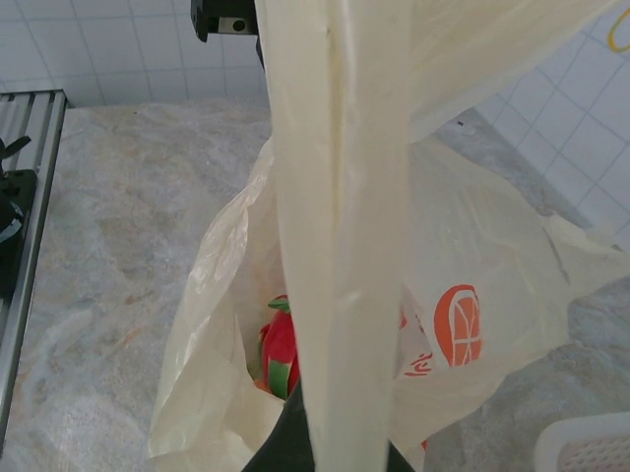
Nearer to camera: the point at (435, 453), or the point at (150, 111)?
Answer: point at (435, 453)
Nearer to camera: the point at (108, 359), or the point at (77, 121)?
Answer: point at (108, 359)
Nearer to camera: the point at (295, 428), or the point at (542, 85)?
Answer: point at (295, 428)
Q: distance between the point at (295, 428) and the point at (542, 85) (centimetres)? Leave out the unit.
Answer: 72.9
